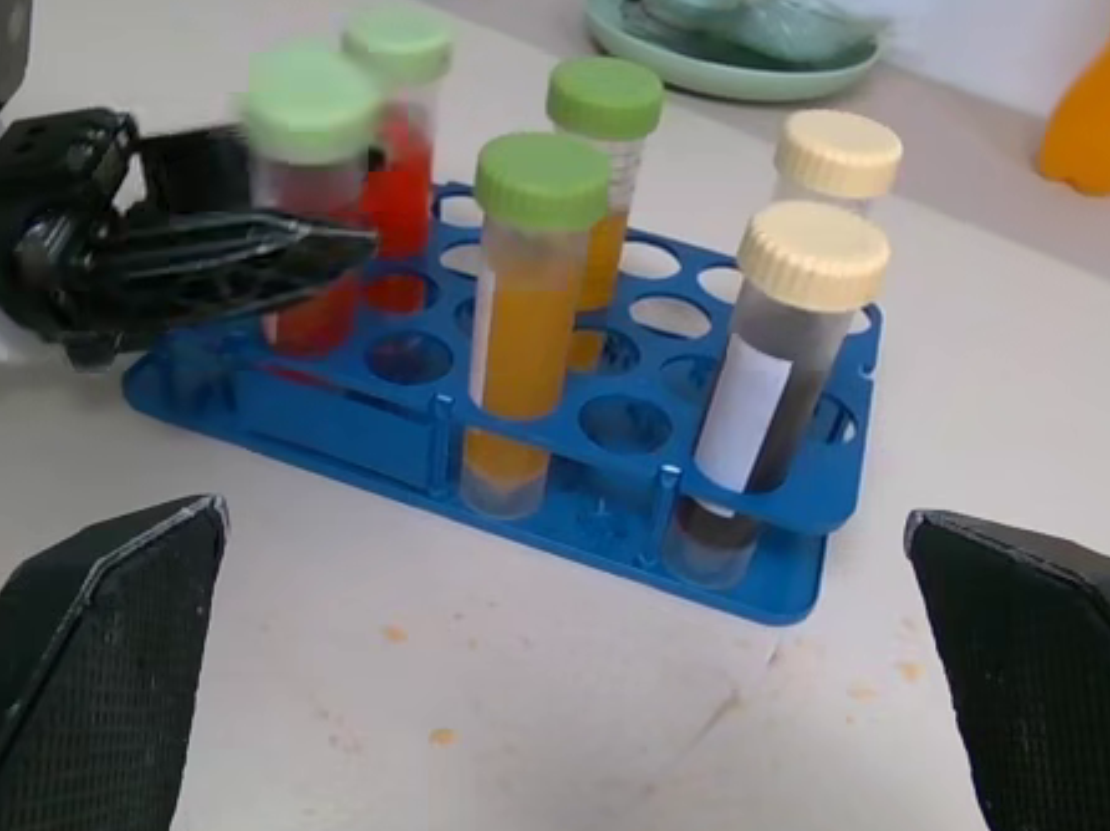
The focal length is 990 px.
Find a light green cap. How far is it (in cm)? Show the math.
Position in the image: (541, 180)
Opposite edges: (476, 181), (606, 181)
Size in pixels = 606 − 476 = 130 px
True size ≈ 3.4 cm
Depth = focal length × true size / size in pixels = 990 × 3.4 / 130 = 25.9 cm
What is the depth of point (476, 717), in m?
0.269
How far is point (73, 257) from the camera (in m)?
0.257
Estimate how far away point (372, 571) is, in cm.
30.6
